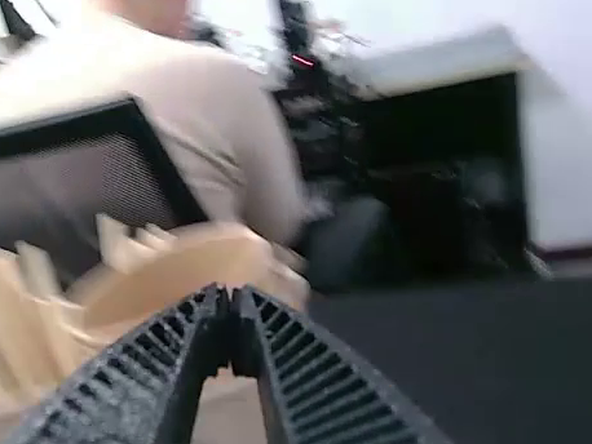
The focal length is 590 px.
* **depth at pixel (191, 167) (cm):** 64.8
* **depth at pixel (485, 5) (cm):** 149.6
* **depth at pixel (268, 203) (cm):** 75.4
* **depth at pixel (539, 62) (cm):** 151.3
